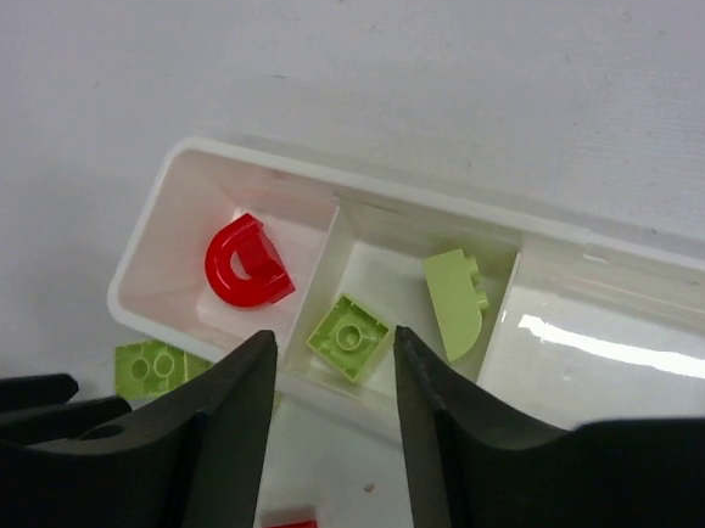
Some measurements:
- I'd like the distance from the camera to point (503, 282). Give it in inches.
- Point (503, 282) sits about 9.2in away.
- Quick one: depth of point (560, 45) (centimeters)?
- 26.7cm or so.
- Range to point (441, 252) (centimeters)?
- Looks like 23.8cm.
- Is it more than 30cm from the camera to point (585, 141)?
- no
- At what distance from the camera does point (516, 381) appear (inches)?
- About 9.0in.
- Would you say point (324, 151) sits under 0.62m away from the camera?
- yes
